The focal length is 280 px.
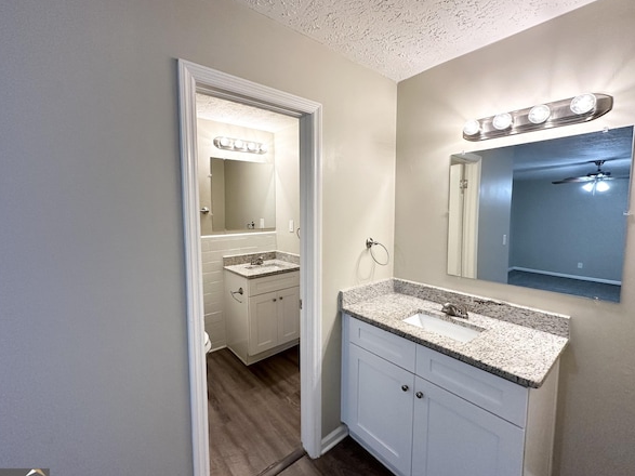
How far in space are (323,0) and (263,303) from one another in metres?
2.31

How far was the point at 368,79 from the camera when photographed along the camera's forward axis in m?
1.78

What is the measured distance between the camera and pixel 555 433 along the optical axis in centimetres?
140

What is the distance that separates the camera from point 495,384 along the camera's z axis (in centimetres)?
111

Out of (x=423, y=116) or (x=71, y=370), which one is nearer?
(x=71, y=370)

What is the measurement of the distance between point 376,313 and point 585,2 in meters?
1.77

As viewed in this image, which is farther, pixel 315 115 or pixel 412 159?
pixel 412 159

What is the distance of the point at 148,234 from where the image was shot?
1062 millimetres

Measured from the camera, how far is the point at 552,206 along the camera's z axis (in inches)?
54.9

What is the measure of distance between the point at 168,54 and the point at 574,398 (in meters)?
2.36

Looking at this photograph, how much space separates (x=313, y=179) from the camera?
1559 millimetres

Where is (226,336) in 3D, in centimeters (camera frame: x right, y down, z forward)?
(-99, 108, 301)

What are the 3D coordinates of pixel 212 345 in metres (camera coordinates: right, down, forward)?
(-1.11, 1.14, 2.94)

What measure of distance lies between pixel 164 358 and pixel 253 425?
118cm

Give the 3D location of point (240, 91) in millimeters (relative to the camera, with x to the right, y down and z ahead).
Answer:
(-349, -666, 1243)

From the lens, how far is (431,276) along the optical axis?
73.9 inches

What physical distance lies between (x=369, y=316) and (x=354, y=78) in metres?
1.45

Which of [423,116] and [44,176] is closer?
[44,176]

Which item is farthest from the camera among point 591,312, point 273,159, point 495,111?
point 273,159

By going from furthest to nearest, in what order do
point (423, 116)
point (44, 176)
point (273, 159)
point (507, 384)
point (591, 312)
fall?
point (273, 159)
point (423, 116)
point (591, 312)
point (507, 384)
point (44, 176)

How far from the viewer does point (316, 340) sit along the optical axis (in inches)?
65.7

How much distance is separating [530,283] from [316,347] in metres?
1.24

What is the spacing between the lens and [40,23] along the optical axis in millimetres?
837
